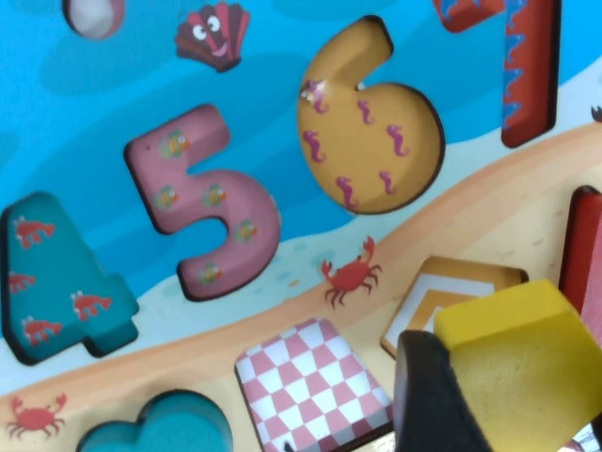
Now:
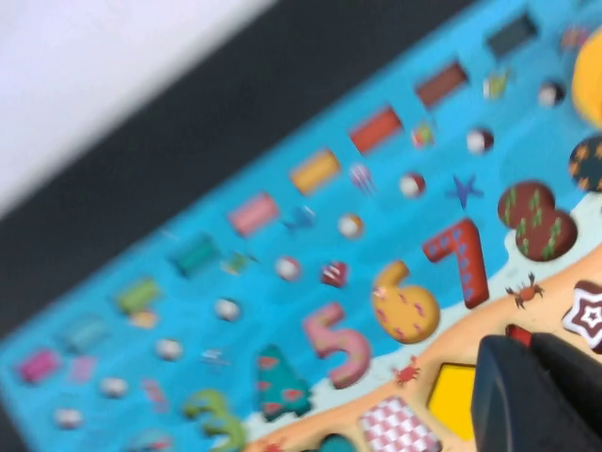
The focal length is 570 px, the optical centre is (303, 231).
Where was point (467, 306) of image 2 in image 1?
[505, 141]
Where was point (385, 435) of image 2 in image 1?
[285, 391]
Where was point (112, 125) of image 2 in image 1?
out of view
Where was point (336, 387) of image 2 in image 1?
[192, 296]
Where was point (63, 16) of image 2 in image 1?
out of view
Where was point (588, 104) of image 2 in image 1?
out of view
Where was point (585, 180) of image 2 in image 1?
out of view
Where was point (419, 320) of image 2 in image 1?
[395, 165]
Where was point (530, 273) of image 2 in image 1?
out of view
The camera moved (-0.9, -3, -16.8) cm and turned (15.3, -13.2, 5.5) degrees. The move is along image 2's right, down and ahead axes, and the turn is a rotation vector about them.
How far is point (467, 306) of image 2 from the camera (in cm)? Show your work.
Match in image 1: (505, 141)
Lens distortion: small
Corrected for the turn = (505, 141) rotated by (-15.3, 13.2, -5.5) degrees = (662, 265)
Disparity in x = 662 - 467 = 195 px
Pixels from centre = 662 - 303 = 359 px
Depth = (focal length · move right - pixels from centre · move ahead) / disparity = (570 · (-0.9) - 359 · (-16.8)) / 195 = (-513 - (-6031.2)) / 195 = 5518.2 / 195 = 28.3 cm
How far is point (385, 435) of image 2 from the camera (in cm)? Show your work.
Match in image 1: (285, 391)
Lens distortion: small
Corrected for the turn = (285, 391) rotated by (-15.3, 13.2, -5.5) degrees = (451, 575)
Disparity in y = 575 - 435 = 140 px
Pixels from centre = 575 - 231 = 344 px
Depth = (focal length · move down - pixels from centre · move ahead) / disparity = (570 · (-3) - 344 · (-16.8)) / 140 = (-1710 - (-5779.2)) / 140 = 4069.2 / 140 = 29.1 cm
